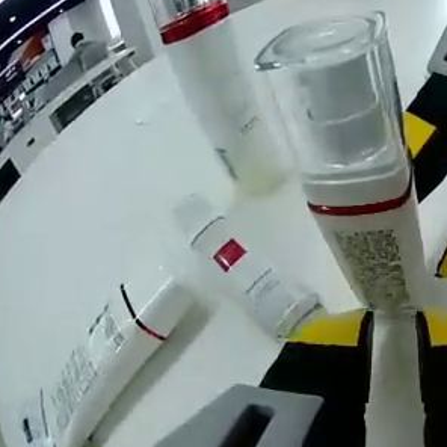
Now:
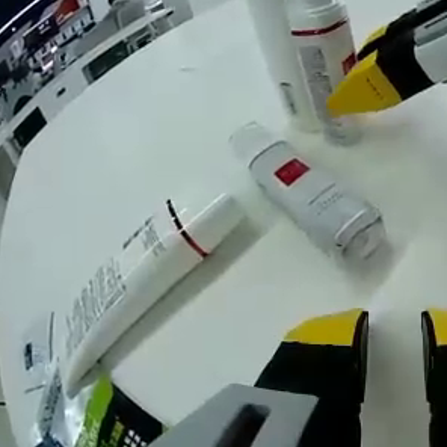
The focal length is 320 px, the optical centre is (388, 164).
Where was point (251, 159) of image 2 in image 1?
[193, 237]
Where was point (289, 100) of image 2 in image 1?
[228, 166]
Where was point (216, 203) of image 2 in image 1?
[163, 290]
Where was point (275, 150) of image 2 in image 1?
[215, 227]
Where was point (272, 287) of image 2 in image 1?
[229, 370]
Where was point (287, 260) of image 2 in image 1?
[240, 342]
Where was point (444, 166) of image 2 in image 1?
hidden
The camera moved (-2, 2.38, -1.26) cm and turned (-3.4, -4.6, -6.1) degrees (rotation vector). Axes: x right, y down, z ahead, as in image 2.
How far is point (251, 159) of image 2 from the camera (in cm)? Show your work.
Match in image 1: (193, 237)
Lens distortion: too large to triangulate
Depth ≈ 17.3 cm
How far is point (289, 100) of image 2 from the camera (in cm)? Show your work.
Match in image 1: (228, 166)
Lens distortion: too large to triangulate
Depth ≈ 21.4 cm
